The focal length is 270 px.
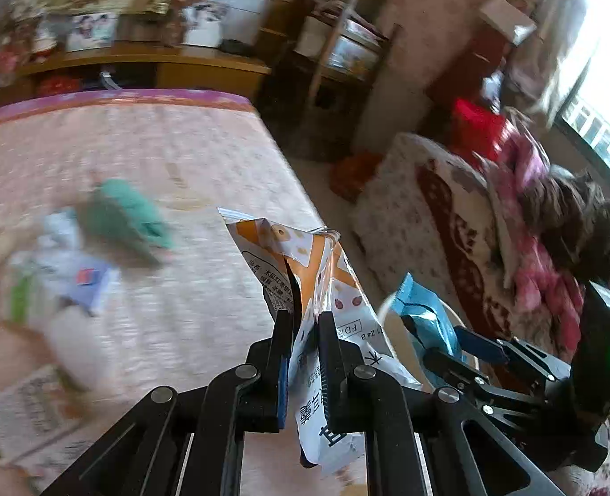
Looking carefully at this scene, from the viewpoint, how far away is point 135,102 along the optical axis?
1.425ft

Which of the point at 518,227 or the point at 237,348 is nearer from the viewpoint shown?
the point at 237,348

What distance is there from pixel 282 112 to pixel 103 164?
1.283 m

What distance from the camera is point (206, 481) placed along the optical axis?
0.036 meters

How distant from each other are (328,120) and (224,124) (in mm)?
985

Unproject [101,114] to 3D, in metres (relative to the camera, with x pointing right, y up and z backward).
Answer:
(-0.391, 0.262, -0.371)

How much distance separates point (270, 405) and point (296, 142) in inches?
56.15

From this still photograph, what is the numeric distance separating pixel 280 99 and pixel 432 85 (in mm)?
906

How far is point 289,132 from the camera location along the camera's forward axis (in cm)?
135.4

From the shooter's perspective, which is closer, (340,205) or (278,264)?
(278,264)

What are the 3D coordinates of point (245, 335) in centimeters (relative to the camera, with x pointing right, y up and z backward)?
(-5.5, -8.0, -23.9)

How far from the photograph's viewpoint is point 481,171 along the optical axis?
2.698ft

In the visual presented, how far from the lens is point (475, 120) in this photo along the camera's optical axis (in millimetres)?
796

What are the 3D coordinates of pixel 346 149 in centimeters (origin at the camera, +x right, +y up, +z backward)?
(23.9, 57.4, -151.0)

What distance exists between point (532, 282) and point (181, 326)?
30.91 inches

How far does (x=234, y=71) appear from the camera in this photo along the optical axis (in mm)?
1117

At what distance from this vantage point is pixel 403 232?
2.887 feet

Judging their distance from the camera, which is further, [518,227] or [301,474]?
[518,227]

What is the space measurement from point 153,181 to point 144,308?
0.187 meters

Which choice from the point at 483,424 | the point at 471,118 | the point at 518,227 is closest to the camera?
the point at 483,424

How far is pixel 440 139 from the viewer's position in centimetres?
132.7

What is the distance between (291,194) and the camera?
41.2 centimetres

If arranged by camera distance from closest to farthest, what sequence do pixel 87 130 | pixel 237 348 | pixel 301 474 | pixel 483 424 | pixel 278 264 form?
pixel 483 424
pixel 278 264
pixel 301 474
pixel 237 348
pixel 87 130
